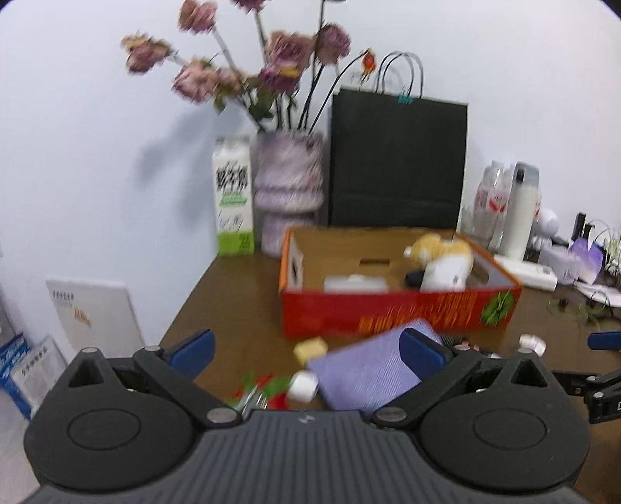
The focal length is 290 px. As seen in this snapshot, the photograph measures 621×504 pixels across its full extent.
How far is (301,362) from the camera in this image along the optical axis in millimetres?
300

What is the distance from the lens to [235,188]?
527 mm

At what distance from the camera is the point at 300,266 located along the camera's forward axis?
0.503 meters

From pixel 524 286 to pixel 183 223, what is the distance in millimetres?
782

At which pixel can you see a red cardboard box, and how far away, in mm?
(396, 310), 320 mm

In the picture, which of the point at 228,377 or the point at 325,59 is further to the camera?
the point at 325,59

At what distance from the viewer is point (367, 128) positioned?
0.478 metres

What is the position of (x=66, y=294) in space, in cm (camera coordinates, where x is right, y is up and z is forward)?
(-85.0, -12.1, 75.3)

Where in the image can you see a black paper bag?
(398, 163)

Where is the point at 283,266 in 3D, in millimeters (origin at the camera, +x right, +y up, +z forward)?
(-30, -9, 360)

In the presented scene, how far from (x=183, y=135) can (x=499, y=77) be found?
784mm

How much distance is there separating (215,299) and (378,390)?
284mm

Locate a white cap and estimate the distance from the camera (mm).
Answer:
(304, 386), 260 mm

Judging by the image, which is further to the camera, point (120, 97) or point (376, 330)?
point (120, 97)

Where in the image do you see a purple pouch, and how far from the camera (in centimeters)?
(369,368), 26.1 centimeters

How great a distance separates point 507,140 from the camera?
0.556m

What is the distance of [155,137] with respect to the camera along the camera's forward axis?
57.9 centimetres

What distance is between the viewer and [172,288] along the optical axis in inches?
29.15

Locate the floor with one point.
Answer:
(14, 449)

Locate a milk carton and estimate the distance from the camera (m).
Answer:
[232, 196], 0.532 m

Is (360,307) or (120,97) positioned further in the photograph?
(120,97)

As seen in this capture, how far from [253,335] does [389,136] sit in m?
0.409

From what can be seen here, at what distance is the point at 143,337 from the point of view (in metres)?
0.818
